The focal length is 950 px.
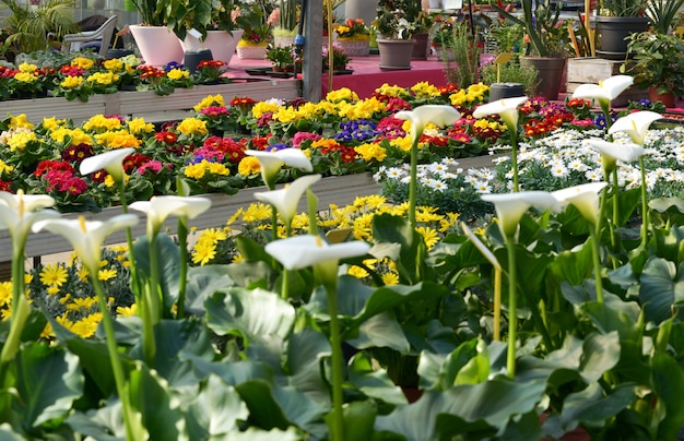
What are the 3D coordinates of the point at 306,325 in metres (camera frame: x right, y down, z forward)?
(-0.05, 0.16, 1.44)

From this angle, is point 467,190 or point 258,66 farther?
point 258,66

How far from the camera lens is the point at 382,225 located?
72.2 inches

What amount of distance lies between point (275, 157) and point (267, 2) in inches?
372

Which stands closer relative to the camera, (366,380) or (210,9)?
(366,380)

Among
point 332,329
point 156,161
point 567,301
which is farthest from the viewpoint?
point 156,161

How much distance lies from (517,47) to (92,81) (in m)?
4.68

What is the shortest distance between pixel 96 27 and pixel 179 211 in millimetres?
12964

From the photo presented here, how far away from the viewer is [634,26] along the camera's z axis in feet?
25.8

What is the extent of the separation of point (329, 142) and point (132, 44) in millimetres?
9879

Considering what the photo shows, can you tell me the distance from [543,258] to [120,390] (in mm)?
800

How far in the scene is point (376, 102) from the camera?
5.39 m

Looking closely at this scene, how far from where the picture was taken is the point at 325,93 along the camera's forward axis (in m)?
7.16

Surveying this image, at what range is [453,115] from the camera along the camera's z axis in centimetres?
166

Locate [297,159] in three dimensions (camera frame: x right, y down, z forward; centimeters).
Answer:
(-7, -9, 147)

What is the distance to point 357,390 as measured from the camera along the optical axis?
132 centimetres

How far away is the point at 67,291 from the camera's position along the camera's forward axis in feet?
7.57

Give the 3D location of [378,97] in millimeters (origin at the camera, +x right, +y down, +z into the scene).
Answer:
(226, -760, 5898)

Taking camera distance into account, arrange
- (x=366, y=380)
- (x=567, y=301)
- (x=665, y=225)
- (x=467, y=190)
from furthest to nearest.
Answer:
(x=467, y=190), (x=665, y=225), (x=567, y=301), (x=366, y=380)

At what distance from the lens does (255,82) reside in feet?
22.0

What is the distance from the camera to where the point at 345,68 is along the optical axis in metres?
8.12

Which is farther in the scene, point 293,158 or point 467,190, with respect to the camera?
point 467,190

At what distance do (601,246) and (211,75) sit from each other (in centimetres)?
507
